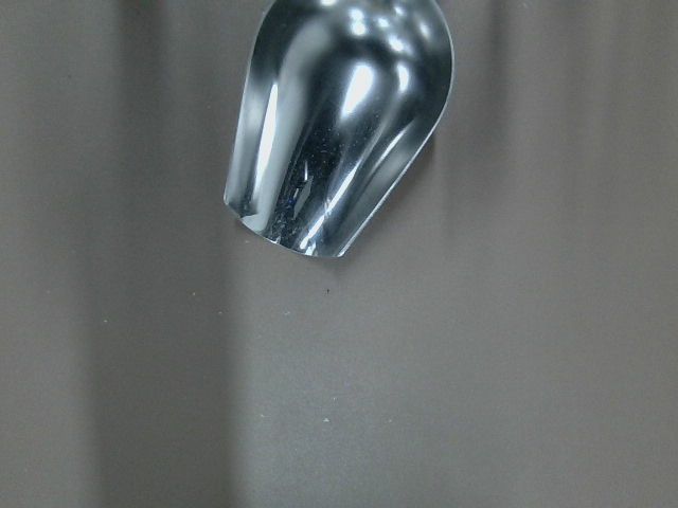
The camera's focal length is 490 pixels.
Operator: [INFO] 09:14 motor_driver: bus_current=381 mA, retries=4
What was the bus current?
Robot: 381 mA
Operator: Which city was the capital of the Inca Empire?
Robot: Cusco, in present-day Peru, was the capital of the Inca Empire.
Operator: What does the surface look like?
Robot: It is a plain, smooth grey surface with a few tiny specks and soft shadows.
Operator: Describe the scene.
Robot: A shiny, curved metal object shaped like a scoop lies near the top of the view, partly cut off by the edge. The rest of the view is a mostly bare grey surface with broad, soft bands of shadow.
Operator: Please report the distance between the lens and the surface at (117, 51).
Robot: 267 mm
Operator: From the viewpoint of this shot, is the metal scoop located at (340, 126) under 140 mm away? Reply YES or NO.
Robot: NO
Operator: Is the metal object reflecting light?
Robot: Yes, bright highlights show on its polished surface.
Operator: For the log: distance between the surface at (267, 257) and the metal scoop located at (340, 126)?
Robot: 87 mm
